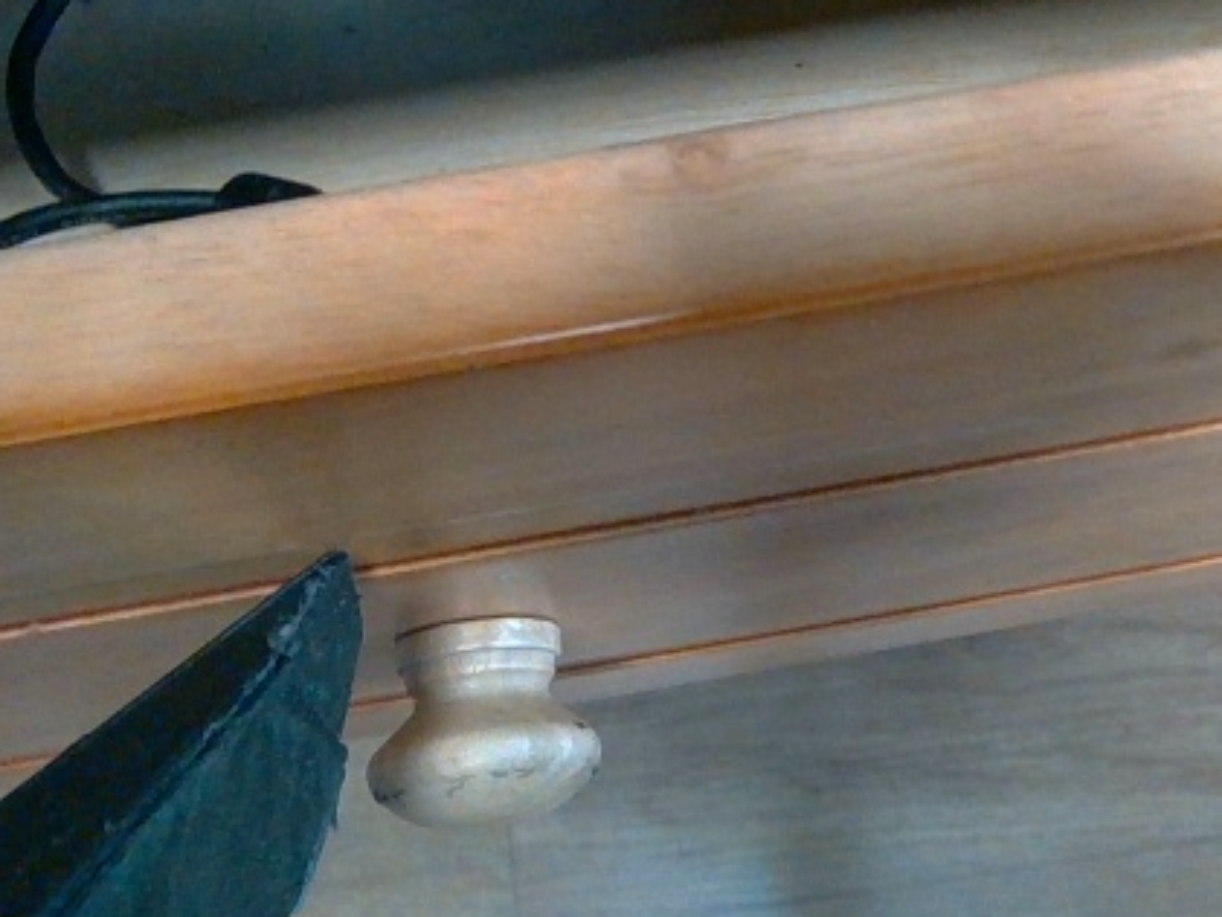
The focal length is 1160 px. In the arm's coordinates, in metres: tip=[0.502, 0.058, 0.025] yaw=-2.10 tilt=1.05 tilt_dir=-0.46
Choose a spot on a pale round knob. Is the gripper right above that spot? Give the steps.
Pale round knob: pixel (483, 718)
Going straight down, the gripper lands at: (812, 578)
Offset right in the image ≈ -0.034 m
Offset up in the image ≈ -0.009 m
Image right, in the arm's axes = (cos(yaw), sin(yaw)) = (cos(-2.10), sin(-2.10)) = (-0.505, -0.863)
Image up, in the arm's axes = (-sin(yaw), cos(yaw)) = (0.863, -0.505)
Move = offset right × image right + offset up × image up = -0.034 × (-0.505, -0.863) + (-0.009) × (0.863, -0.505) = (0.009, 0.034) m
New position = tip + move = (0.502, 0.058) + (0.009, 0.034) = (0.511, 0.092) m
Distance to move = √(0.009² + 0.034²) = 0.035 m
Lined up (within 0.02 m)? 0.035 ≥ 0.02, so no
